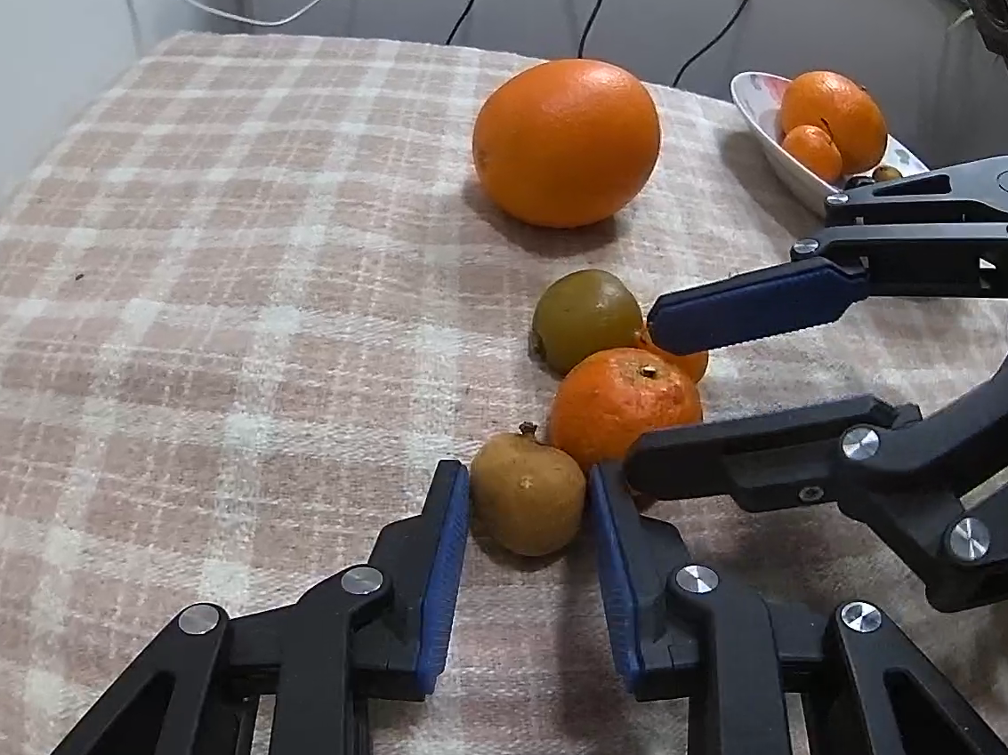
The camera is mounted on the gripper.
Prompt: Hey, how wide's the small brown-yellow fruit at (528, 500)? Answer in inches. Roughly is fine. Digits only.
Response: 1

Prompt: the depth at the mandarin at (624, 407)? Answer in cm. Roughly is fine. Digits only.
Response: 12

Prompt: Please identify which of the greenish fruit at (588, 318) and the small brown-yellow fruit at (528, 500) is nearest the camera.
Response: small brown-yellow fruit

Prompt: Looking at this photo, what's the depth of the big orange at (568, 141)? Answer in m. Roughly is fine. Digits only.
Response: 0.17

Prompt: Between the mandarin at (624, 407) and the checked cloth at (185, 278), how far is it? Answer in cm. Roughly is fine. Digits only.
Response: 14

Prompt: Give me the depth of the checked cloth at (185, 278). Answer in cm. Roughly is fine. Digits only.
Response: 15

